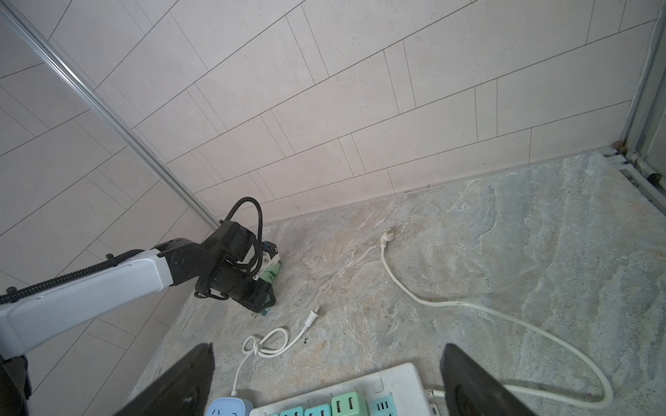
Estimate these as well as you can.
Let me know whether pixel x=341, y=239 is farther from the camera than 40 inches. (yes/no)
no
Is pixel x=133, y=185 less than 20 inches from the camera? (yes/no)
no
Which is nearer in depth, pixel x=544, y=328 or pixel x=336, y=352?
pixel x=544, y=328
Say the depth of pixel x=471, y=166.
23.1 inches
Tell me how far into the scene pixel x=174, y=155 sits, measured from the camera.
30.5 inches
